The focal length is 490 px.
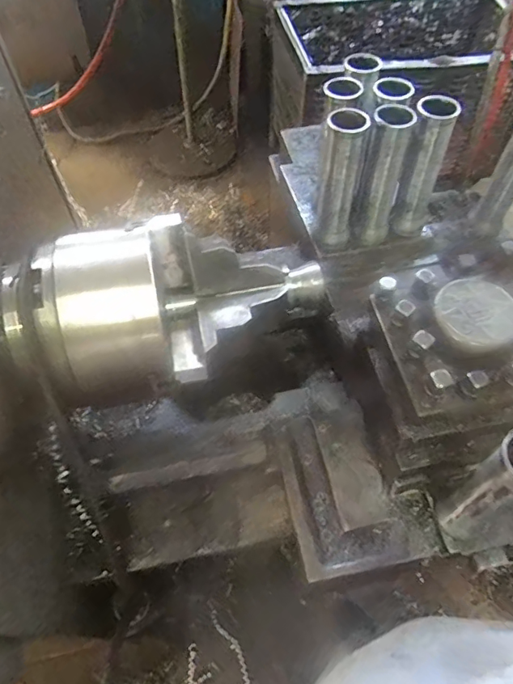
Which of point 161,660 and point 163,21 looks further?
point 163,21

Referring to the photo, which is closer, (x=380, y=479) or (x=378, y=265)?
(x=380, y=479)

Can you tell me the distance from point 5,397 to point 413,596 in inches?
49.94

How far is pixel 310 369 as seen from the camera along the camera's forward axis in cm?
81.7

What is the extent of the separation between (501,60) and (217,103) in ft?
3.928

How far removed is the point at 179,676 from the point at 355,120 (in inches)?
50.66

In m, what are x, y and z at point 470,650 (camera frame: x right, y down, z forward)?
(0.148, 0.213, 0.339)

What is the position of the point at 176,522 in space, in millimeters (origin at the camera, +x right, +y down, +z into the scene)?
(-109, 247, 670)

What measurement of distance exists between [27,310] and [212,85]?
208.2cm

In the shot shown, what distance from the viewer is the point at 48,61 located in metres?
2.154

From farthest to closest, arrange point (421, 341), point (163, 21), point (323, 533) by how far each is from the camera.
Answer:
point (163, 21)
point (323, 533)
point (421, 341)

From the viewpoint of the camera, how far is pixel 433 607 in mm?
1330

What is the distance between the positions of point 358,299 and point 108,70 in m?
2.058

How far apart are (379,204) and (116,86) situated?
2031mm

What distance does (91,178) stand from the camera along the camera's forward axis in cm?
214.4

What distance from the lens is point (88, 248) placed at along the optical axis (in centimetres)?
50.7

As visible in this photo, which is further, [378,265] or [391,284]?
[378,265]

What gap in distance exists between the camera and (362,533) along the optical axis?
57.3 centimetres

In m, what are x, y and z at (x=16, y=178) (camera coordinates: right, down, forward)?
(-0.348, -0.238, 0.712)

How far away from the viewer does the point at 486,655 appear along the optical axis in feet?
1.062

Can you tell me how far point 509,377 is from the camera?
0.460m

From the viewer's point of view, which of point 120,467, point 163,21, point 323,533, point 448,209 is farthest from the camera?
point 163,21

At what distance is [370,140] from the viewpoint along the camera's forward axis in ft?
1.970
